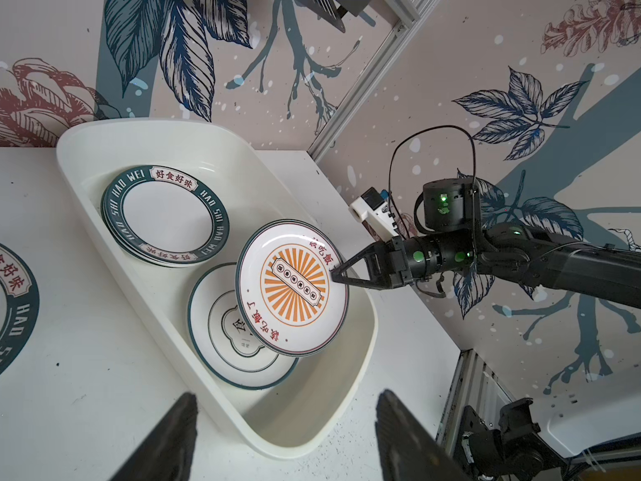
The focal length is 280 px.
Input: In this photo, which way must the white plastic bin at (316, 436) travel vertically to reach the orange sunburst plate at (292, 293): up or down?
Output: up
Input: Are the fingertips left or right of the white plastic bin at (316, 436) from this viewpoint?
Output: left
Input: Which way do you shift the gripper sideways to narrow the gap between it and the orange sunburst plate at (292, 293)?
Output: right
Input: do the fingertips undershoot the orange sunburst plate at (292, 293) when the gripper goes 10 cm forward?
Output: yes
